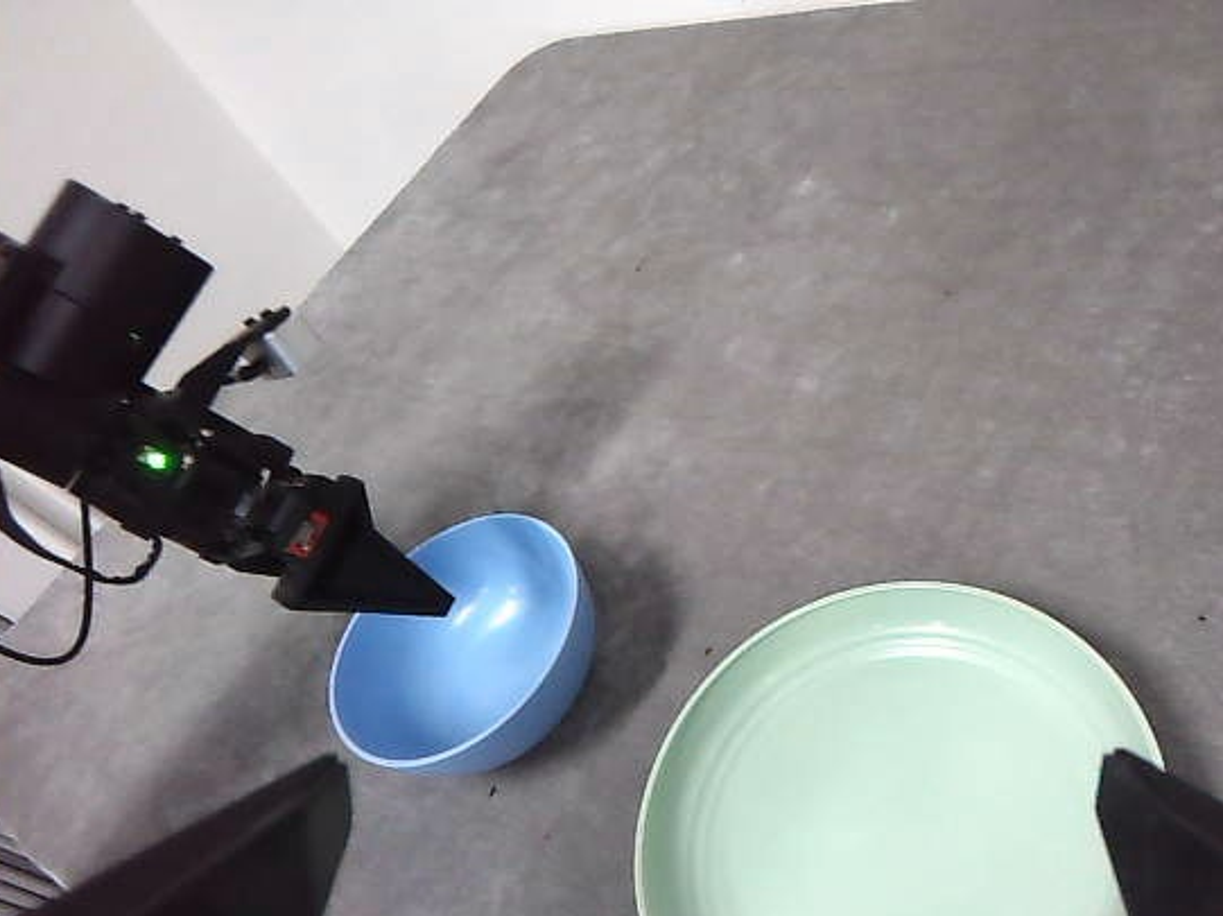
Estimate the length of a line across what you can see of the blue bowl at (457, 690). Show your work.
Actual size ≈ 12.8 cm
Opposite edges: (373, 761), (567, 545)
Apparent size = √((567 - 373)² + (761 - 545)²) = 290 px
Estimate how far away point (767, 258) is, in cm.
63.1
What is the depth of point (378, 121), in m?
1.092
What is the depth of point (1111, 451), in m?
0.449
